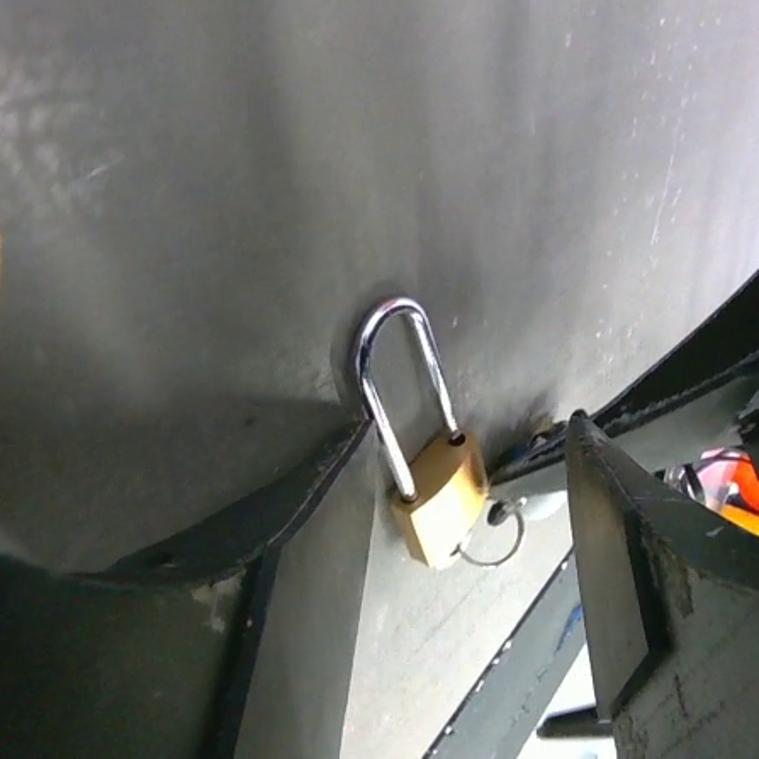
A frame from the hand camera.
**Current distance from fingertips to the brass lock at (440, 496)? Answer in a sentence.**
Right now, the brass lock at (440, 496) is 31 millimetres from the gripper tips.

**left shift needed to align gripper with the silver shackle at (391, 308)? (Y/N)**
Y.

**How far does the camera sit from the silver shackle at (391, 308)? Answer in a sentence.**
Relative to the camera, the silver shackle at (391, 308) sits at a depth of 145 millimetres.

